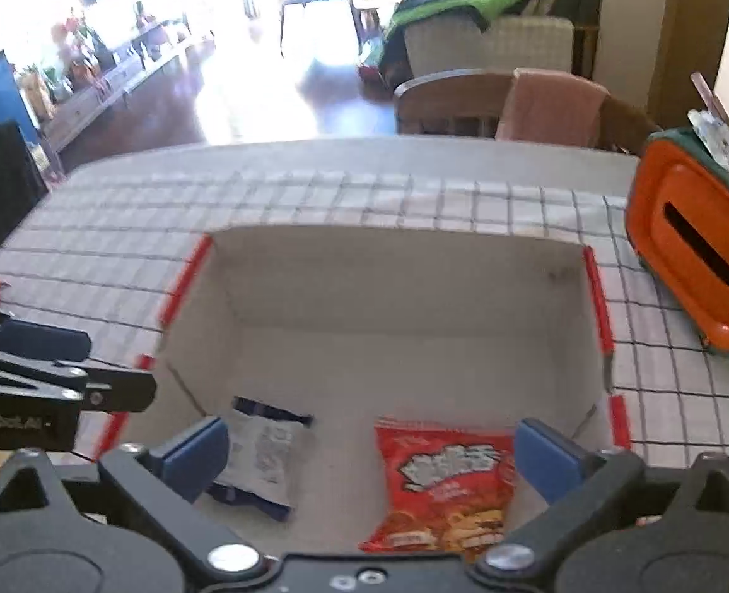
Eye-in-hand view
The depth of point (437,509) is 25.4 cm.
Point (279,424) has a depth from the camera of 32.2 cm.
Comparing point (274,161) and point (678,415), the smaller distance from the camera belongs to point (678,415).
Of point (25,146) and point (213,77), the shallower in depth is point (25,146).
